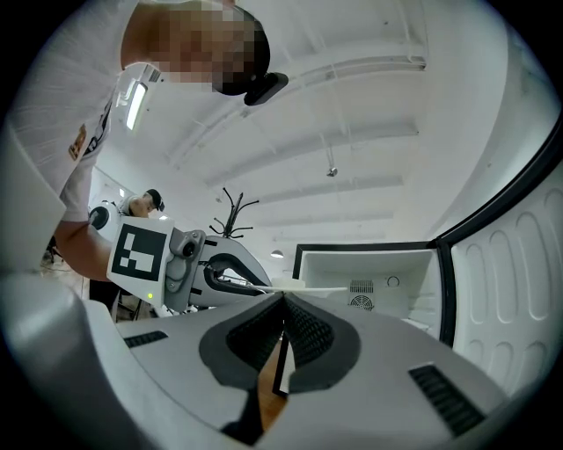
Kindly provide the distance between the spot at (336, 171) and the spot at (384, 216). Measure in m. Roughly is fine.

3.3

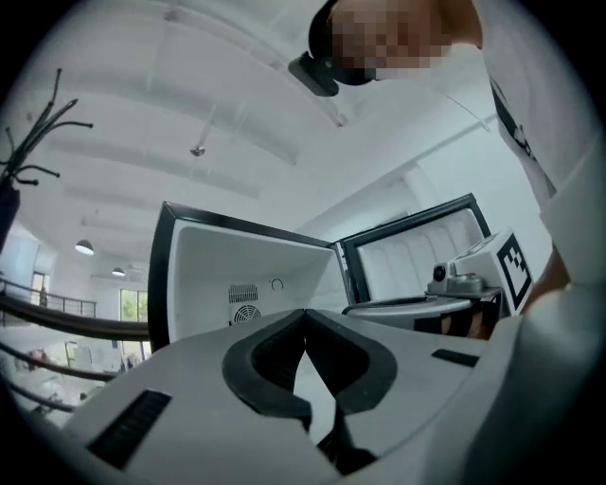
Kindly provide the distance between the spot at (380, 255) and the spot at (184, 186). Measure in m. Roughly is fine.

4.2

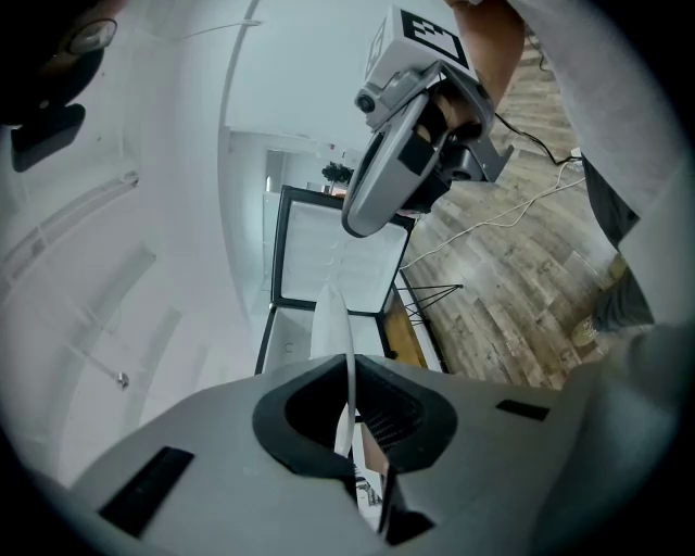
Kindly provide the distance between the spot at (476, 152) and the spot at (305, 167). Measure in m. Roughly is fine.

4.1

